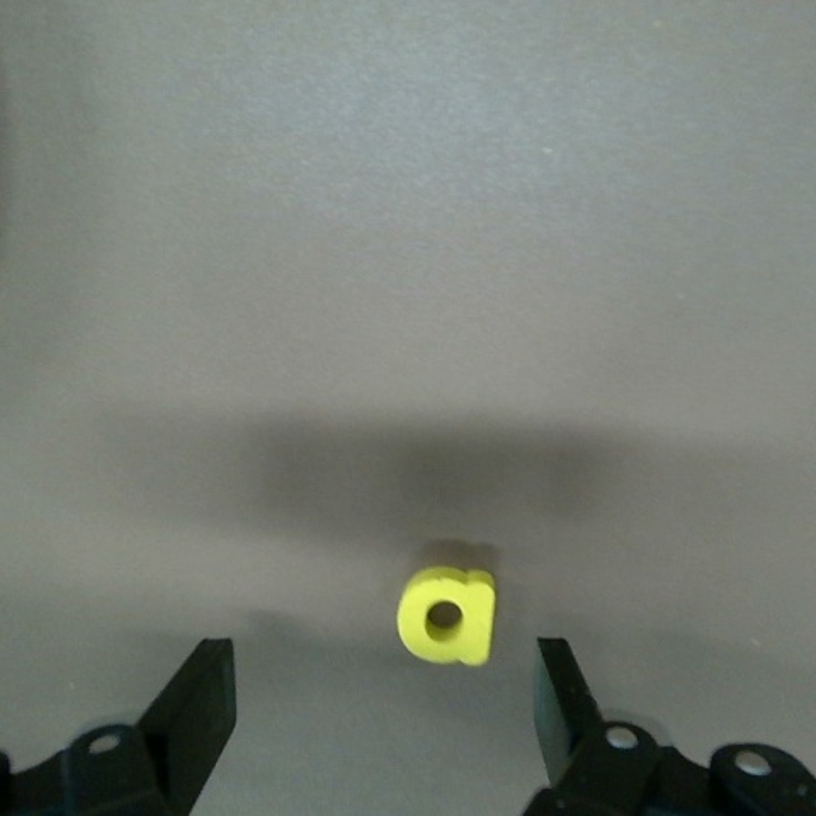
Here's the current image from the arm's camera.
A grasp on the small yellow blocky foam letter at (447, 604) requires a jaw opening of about 1.0 inches.
